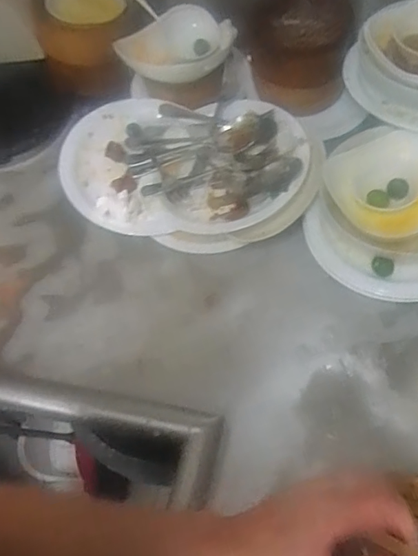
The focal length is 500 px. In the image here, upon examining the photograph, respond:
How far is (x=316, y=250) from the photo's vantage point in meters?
0.62

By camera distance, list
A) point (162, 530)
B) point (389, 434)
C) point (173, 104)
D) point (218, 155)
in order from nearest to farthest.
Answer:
point (162, 530)
point (389, 434)
point (218, 155)
point (173, 104)

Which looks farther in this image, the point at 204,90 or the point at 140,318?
the point at 204,90

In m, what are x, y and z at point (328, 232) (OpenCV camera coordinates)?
(0.152, -0.057, 0.628)

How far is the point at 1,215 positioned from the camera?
2.490ft

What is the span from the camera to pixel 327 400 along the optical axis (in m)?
0.56

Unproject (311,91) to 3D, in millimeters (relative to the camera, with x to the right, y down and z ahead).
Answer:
(153, -278, 735)

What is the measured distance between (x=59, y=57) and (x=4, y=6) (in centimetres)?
10.4

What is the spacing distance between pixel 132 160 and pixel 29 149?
0.626 ft

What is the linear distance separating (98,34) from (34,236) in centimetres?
33.9

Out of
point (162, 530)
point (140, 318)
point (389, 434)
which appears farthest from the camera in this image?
point (140, 318)

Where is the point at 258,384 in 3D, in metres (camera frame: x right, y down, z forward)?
(0.057, 0.121, 0.570)

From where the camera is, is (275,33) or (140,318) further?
(275,33)

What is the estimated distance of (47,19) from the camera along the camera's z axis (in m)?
0.79

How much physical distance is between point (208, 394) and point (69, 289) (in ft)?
0.80

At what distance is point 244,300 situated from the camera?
62.5 centimetres

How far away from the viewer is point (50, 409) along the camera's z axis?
53.9cm

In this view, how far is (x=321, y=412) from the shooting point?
55.3cm

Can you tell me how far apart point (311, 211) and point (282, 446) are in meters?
0.29

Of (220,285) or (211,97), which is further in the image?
(211,97)

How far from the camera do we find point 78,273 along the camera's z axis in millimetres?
685

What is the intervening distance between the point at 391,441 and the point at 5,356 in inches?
18.30

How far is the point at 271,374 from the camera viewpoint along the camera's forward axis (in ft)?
1.88
